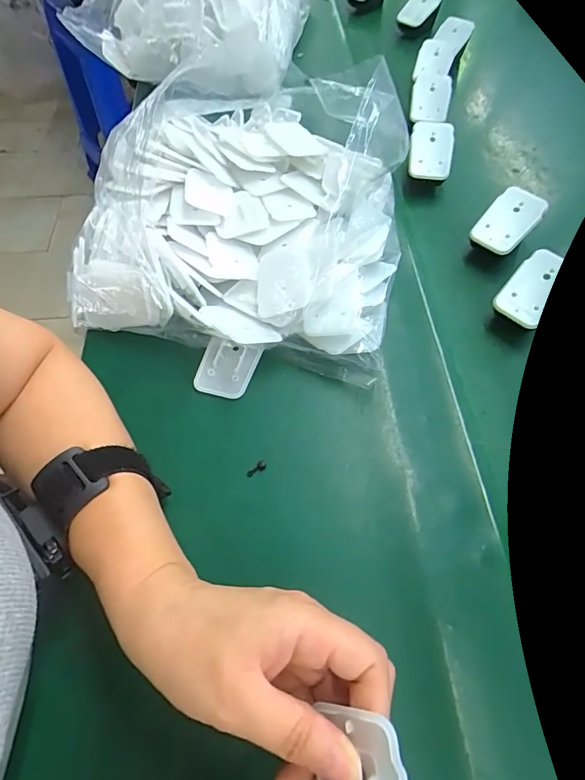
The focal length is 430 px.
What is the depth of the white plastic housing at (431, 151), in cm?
44.6
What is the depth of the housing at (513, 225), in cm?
39.5
